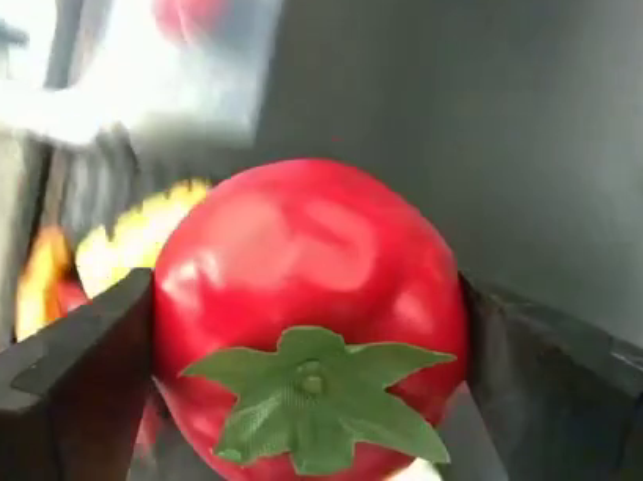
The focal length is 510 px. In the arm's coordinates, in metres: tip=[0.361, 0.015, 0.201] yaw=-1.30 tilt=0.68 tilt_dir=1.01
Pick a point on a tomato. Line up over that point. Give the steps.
Tomato: pixel (307, 329)
Spot straight below the gripper: (307, 291)
Offset right in the image: about 0.011 m
Offset up in the image: about -0.005 m
Image right, in the arm's axes = (cos(yaw), sin(yaw)) = (cos(-1.30), sin(-1.30)) = (0.267, -0.964)
Image up, in the arm's axes = (-sin(yaw), cos(yaw)) = (0.964, 0.267)
Move = offset right * image right + offset up * image up = 0.011 * (0.267, -0.964) + (-0.005) * (0.964, 0.267) = (-0.002, -0.012) m
Target = tip + move = (0.361, 0.015) + (-0.002, -0.012) = (0.359, 0.003) m
Length of the move = sqrt((-0.002)^2 + (-0.012)^2) = 0.012 m
Lined up before the move (within 0.02 m)? 0.012 < 0.02, so yes
